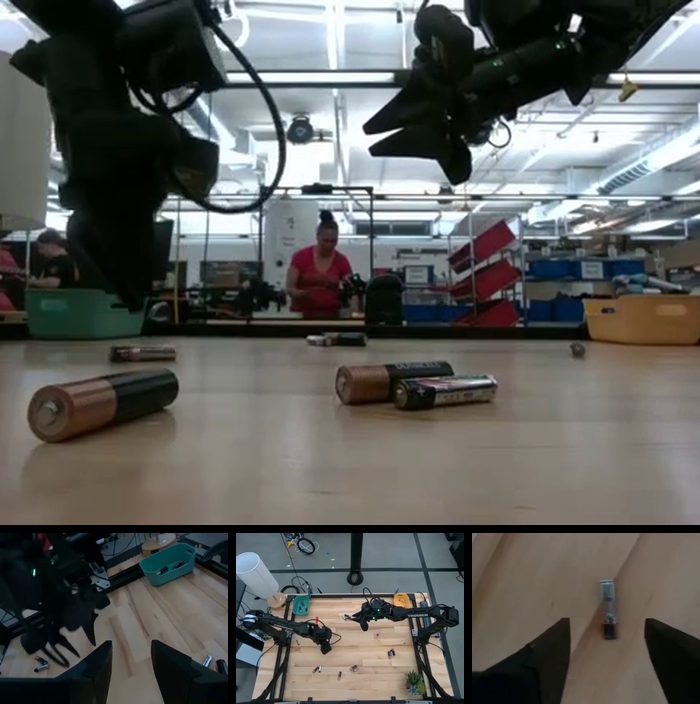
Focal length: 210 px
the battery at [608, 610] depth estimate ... 0.151 m
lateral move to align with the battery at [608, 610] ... right by 0.004 m
